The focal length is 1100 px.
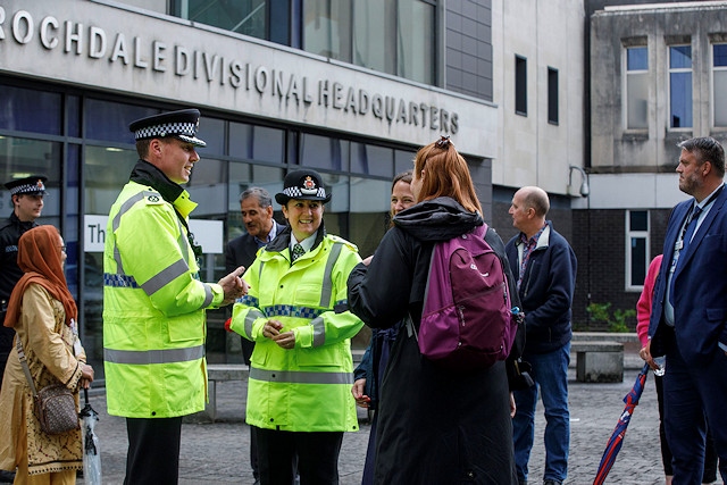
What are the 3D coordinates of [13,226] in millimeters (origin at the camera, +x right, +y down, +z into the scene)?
(-2792, -127, 8797)

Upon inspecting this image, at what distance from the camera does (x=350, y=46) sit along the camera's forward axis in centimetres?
1883

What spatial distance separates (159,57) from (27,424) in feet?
28.4

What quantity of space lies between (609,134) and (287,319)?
24.2m

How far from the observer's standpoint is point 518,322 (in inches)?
184

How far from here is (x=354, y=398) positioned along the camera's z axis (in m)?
5.84

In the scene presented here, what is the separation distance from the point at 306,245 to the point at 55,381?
1707 mm

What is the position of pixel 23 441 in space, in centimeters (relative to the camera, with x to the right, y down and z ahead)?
(-204, 119, 661)

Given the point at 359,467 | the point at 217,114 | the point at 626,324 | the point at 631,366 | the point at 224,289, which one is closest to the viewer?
the point at 224,289

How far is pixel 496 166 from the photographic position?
2452 centimetres

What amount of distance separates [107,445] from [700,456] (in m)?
5.54

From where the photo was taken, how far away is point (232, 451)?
960cm

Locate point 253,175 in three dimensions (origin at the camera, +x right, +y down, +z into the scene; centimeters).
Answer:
(-164, -100, 1653)

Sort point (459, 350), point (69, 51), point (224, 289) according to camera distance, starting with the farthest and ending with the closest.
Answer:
point (69, 51)
point (224, 289)
point (459, 350)

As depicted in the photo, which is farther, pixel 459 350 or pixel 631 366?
pixel 631 366

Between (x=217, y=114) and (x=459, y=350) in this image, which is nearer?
(x=459, y=350)

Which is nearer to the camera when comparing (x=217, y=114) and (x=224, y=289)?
(x=224, y=289)

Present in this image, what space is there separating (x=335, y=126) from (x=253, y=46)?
2.39 meters

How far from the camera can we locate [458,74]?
21.8 meters

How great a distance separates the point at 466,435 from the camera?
4281 mm

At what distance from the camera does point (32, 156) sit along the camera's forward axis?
13.0 metres

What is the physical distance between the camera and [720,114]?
2864 centimetres

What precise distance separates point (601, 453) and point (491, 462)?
5.37m
